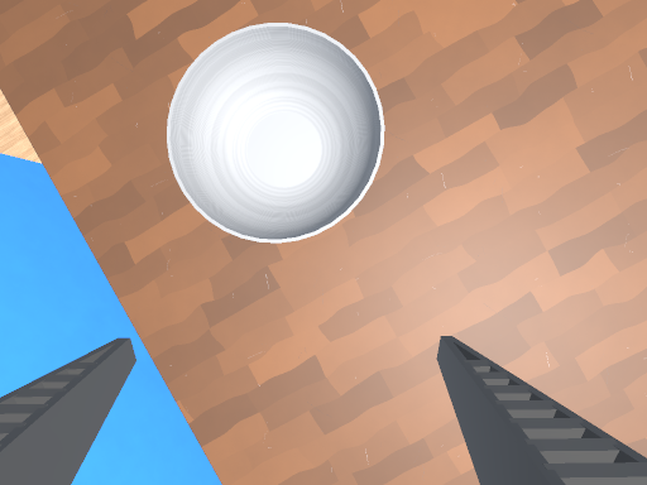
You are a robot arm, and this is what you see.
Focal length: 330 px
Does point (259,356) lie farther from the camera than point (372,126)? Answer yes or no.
Yes.
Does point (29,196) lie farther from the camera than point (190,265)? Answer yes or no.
Yes.
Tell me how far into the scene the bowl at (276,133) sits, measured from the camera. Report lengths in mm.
321 millimetres.
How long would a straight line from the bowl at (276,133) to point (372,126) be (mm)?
96 millimetres.
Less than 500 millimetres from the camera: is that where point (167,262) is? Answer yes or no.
Yes.
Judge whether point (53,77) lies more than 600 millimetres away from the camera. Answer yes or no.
No.
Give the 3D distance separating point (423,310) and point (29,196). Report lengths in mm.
812 millimetres.
